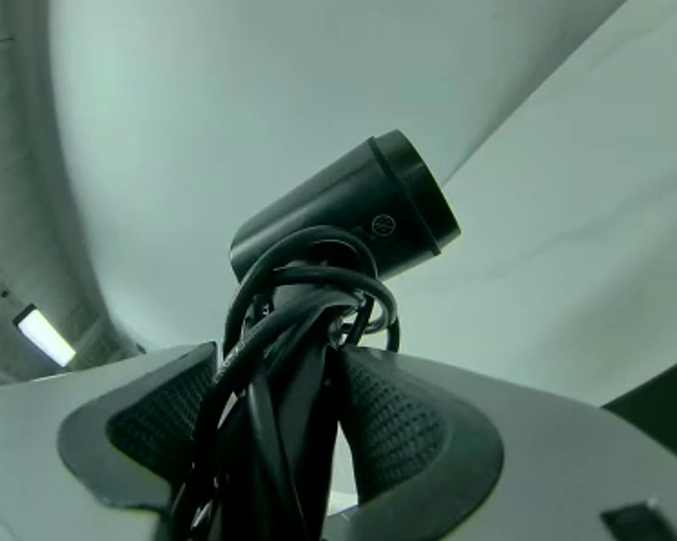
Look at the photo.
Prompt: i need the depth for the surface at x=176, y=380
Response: 3.1 in

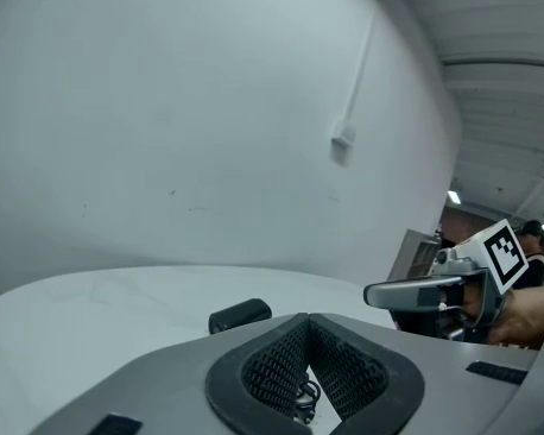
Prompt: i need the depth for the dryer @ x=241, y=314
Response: 12.8 in

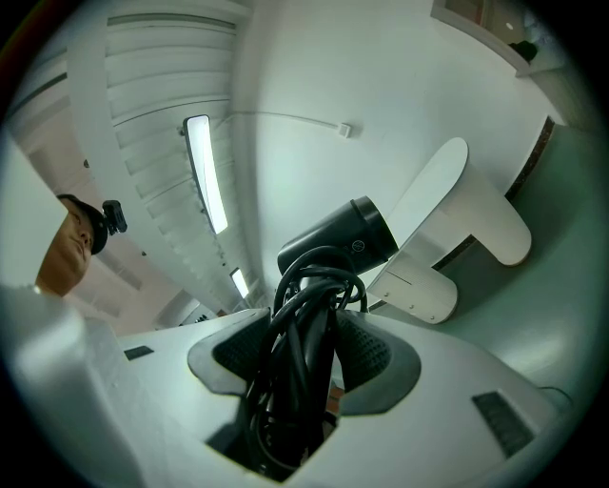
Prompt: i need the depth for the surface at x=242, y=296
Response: 115.8 in

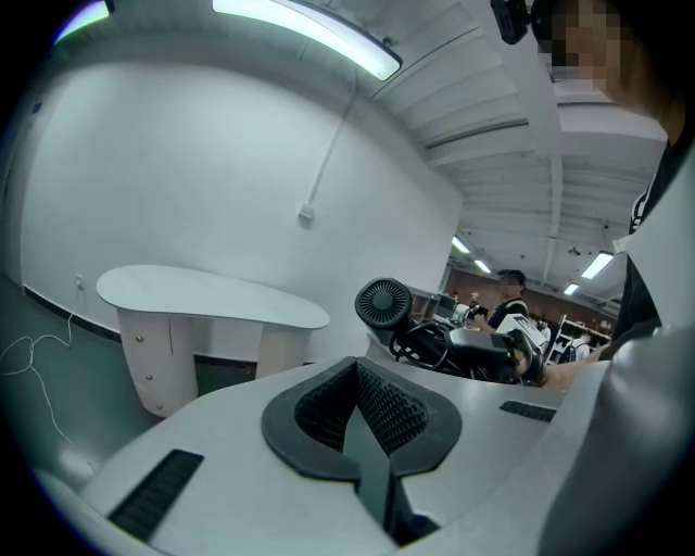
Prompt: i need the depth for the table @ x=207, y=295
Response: 24.6 in

